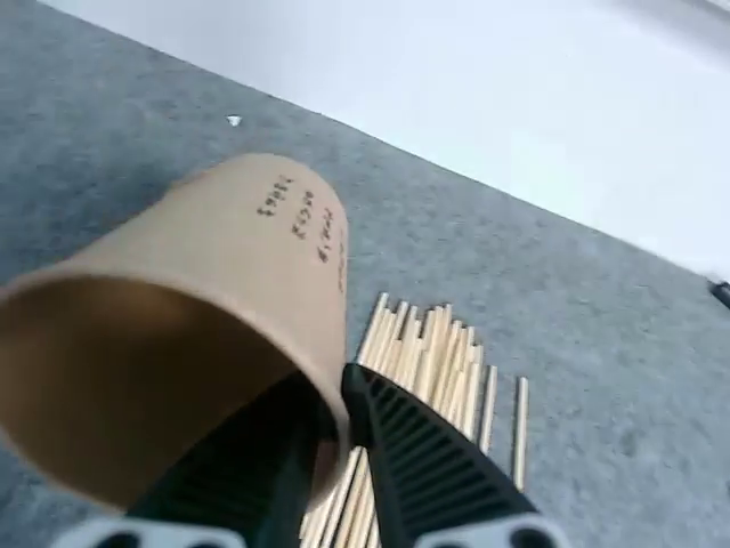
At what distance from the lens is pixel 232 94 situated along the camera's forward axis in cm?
47.5

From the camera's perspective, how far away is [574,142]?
1.481ft

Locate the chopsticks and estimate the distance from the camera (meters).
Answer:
(428, 365), 0.407 meters

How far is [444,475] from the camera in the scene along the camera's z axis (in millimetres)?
91

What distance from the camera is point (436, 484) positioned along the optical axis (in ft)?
0.293

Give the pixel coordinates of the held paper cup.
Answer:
(195, 331)

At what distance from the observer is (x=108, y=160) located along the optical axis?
1.353 feet

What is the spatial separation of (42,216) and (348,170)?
0.799 ft

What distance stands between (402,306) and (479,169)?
0.172 m

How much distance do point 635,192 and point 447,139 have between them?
7.13 inches

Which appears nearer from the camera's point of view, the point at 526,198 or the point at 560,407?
the point at 560,407

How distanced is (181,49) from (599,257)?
44.1 centimetres

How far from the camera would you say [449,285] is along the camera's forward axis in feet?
1.467

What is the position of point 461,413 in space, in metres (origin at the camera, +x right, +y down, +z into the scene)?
(0.064, 0.108, 0.400)

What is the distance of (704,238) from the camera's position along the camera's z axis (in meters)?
0.505

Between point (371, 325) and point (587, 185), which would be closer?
point (371, 325)

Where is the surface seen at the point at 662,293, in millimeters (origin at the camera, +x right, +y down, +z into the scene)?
(280, 19, 510)

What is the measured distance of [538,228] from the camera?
1.653 feet

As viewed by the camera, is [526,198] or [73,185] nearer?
[73,185]
